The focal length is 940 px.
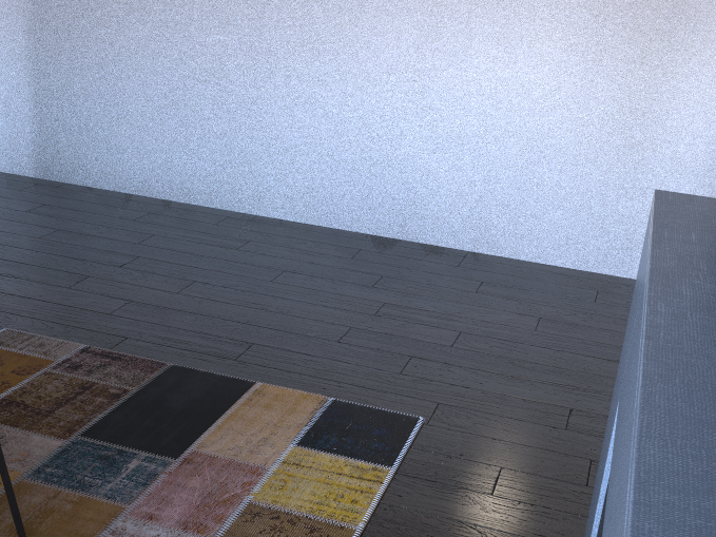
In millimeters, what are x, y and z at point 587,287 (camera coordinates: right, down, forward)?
(979, 81, 3966)

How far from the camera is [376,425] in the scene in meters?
2.61

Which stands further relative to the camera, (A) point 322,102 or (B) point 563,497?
(A) point 322,102

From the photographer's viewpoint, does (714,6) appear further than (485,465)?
Yes

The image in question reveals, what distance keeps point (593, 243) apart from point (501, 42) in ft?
3.13

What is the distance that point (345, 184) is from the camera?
4.42 metres

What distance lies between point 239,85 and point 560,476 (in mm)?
2675

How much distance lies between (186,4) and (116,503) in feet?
9.44

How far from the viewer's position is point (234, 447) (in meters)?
2.43

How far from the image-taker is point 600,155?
13.2 feet

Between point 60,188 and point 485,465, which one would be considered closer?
point 485,465

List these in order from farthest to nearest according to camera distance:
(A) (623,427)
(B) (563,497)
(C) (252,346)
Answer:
1. (C) (252,346)
2. (B) (563,497)
3. (A) (623,427)

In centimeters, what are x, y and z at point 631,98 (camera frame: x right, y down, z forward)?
(114, -71, 393)

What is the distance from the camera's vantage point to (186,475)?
229 centimetres

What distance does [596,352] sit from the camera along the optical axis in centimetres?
328

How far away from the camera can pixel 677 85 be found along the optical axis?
3.86m

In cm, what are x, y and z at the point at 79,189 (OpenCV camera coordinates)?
(-140, -40, 478)

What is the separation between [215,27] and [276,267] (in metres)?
1.26

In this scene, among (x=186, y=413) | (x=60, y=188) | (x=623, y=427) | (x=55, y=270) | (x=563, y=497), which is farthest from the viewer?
(x=60, y=188)

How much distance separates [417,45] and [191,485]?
98.5 inches

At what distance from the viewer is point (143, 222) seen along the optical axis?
4338 millimetres

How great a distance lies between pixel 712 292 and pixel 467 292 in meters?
2.46

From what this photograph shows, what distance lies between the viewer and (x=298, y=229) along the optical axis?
4.43m
